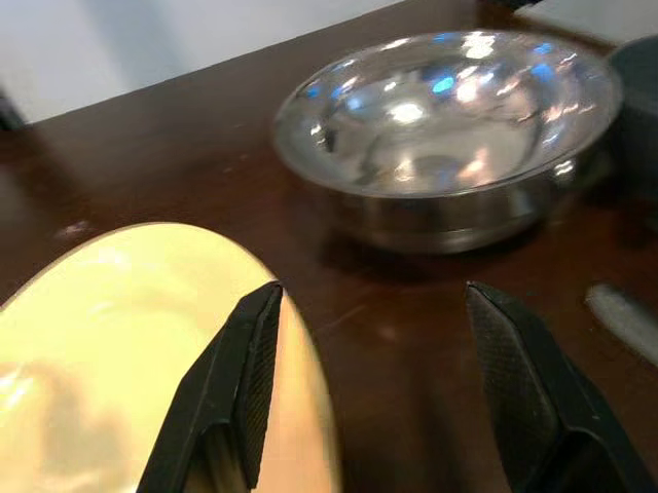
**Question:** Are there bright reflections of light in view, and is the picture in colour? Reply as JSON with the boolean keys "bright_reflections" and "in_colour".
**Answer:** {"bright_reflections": true, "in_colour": true}

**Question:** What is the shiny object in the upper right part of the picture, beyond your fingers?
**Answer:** A metal bowl

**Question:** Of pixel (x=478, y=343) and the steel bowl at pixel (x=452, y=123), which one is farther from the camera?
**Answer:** My answer is the steel bowl at pixel (x=452, y=123).

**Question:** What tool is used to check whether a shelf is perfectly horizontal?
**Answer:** A spirit level

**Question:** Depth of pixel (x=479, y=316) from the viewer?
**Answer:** I'd say 10.0 centimetres.

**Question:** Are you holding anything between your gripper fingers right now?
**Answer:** No, there is nothing gripped between my fingers.

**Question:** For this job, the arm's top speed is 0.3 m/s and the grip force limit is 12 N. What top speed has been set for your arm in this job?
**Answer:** The top speed set for my arm is 0.3 m/s.

